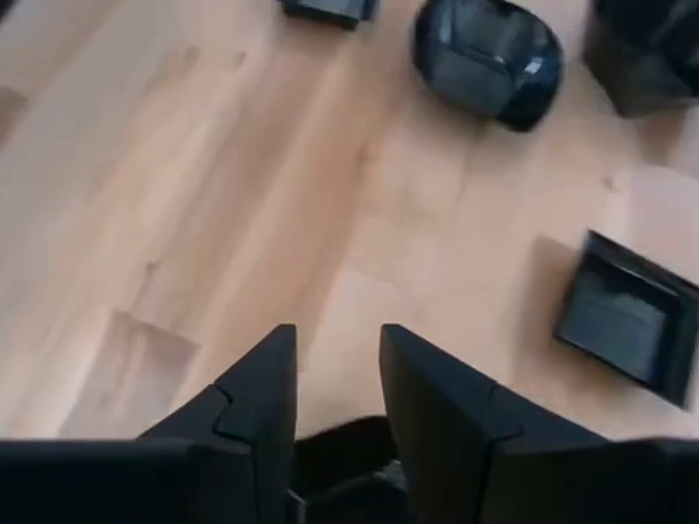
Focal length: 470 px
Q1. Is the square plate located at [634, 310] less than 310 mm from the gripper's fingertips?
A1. Yes.

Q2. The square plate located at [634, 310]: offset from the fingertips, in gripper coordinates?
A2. Right 145 mm / down 37 mm / forward 100 mm.

